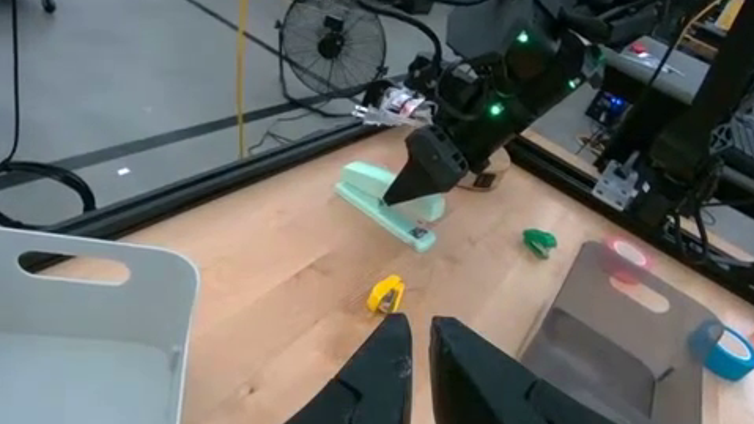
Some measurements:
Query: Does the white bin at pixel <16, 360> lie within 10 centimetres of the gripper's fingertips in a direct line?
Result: no
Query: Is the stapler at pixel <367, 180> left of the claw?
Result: yes
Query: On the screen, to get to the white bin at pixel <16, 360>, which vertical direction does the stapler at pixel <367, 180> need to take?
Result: down
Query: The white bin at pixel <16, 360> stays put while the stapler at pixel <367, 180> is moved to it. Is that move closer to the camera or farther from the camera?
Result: closer
